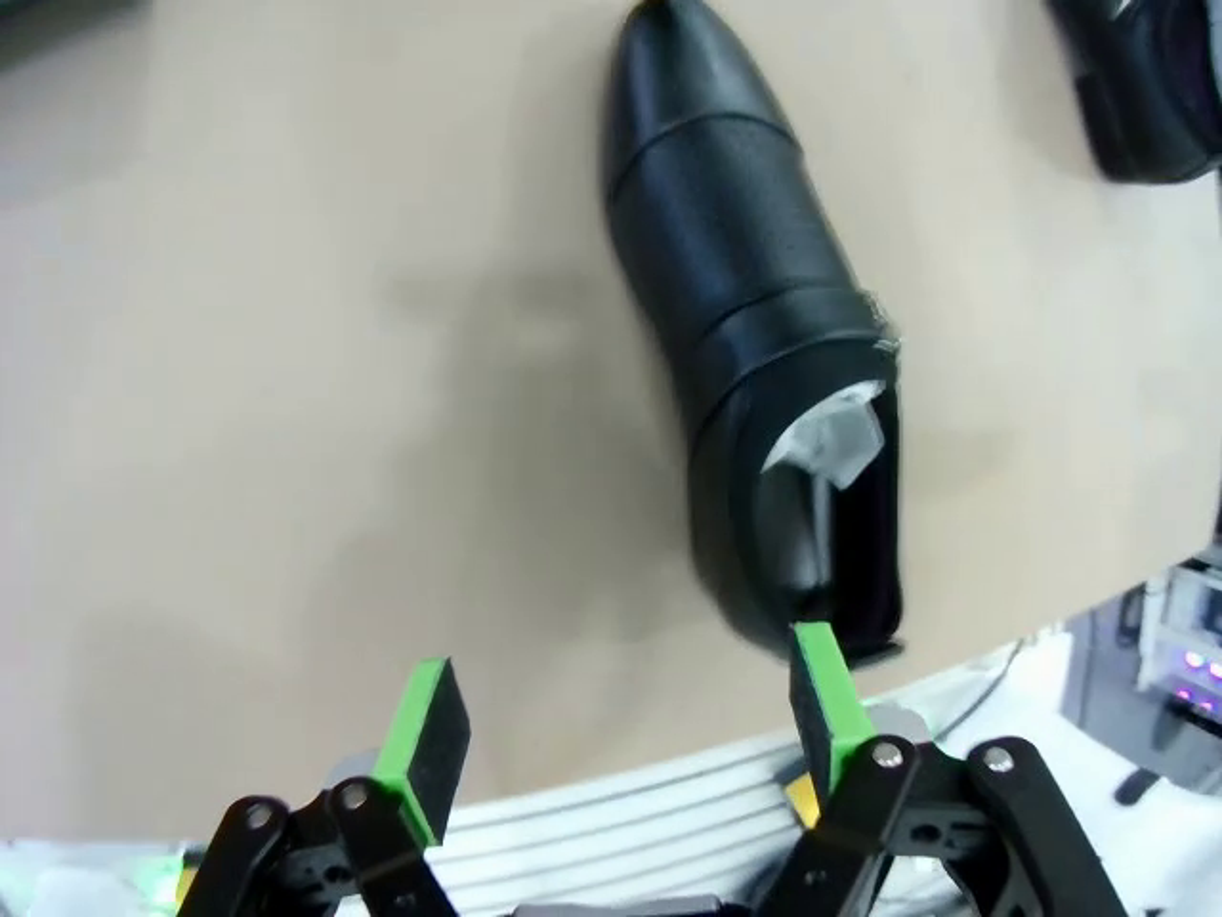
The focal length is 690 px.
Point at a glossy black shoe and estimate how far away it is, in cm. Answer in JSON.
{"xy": [774, 342], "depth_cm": 21.4}
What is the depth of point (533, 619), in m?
0.295
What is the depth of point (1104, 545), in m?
0.399
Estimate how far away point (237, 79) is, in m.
0.219
